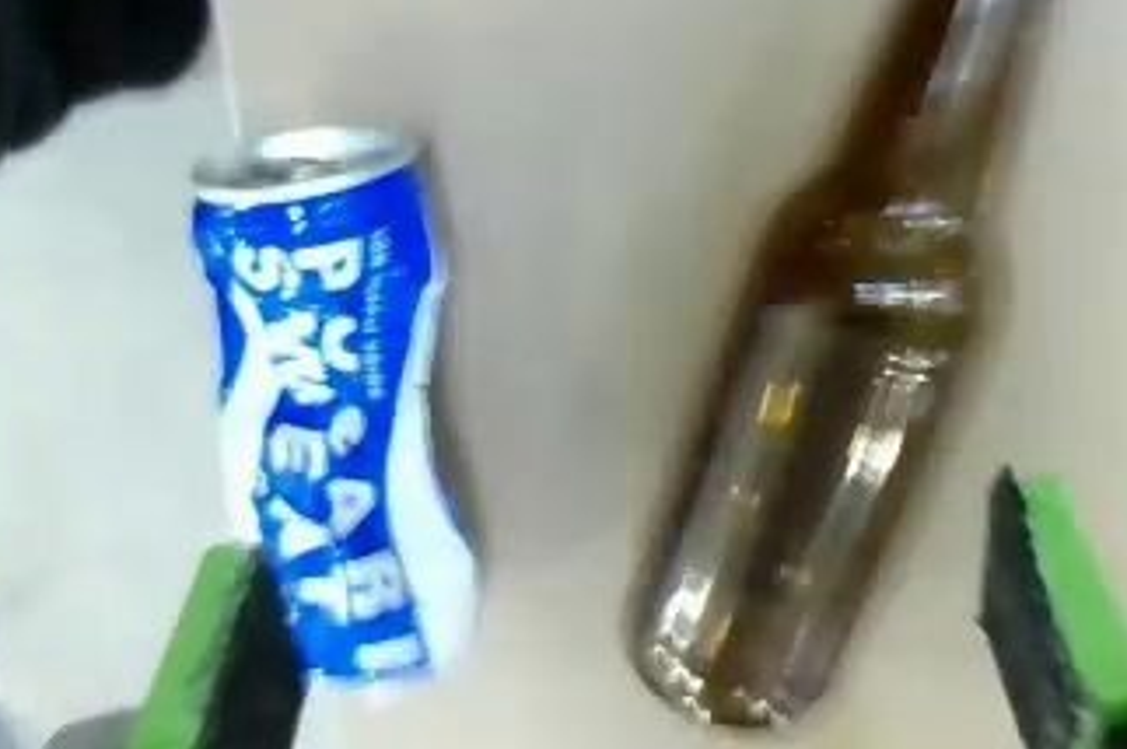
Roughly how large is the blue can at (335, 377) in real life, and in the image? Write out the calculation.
True span ≈ 13.3 cm
Endpoints: (304, 132), (374, 684)
Apparent span = √((374 - 304)² + (684 - 132)²) = 556 px
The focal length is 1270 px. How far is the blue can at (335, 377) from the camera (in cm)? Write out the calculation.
Distance from the camera = focal length · true span / apparent span = 1270 · 13.3 / 556 = 30.4 cm
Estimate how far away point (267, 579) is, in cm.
13.3
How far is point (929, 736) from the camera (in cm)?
30.8
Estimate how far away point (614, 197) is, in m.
0.289
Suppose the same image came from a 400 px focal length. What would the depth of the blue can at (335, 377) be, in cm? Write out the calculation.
Distance from the camera = focal length · true span / apparent span = 400 · 13.3 / 556 = 9.6 cm
